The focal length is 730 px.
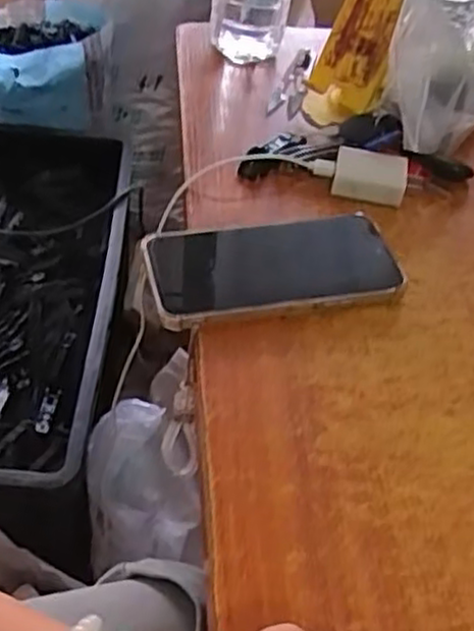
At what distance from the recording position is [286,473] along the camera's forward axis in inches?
15.73

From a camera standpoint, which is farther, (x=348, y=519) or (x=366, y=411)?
(x=366, y=411)

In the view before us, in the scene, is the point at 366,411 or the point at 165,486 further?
the point at 165,486

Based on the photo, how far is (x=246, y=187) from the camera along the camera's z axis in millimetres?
575

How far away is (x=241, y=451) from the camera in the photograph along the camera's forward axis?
1.328ft

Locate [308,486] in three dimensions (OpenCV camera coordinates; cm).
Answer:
(3.9, 9.3, 39.4)

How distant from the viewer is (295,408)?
1.408ft

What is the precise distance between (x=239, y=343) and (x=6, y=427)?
1.425 ft

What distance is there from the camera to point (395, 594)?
0.36m

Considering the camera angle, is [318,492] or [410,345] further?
[410,345]

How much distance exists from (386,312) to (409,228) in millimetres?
95

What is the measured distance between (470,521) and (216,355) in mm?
172

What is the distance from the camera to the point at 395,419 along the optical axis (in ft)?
1.43

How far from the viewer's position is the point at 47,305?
2.995 feet

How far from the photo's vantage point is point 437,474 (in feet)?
1.34

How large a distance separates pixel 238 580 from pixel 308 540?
4.4cm

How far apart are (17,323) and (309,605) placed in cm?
63.9

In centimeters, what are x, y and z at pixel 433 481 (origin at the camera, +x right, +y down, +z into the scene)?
(10.8, 9.2, 40.4)

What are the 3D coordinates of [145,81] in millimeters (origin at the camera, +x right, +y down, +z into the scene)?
(-154, -388, 1251)

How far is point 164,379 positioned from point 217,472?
0.56 metres

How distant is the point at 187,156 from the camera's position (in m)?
0.59

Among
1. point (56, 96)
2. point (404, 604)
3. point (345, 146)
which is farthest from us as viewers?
point (56, 96)

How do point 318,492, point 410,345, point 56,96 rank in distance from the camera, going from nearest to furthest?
point 318,492
point 410,345
point 56,96
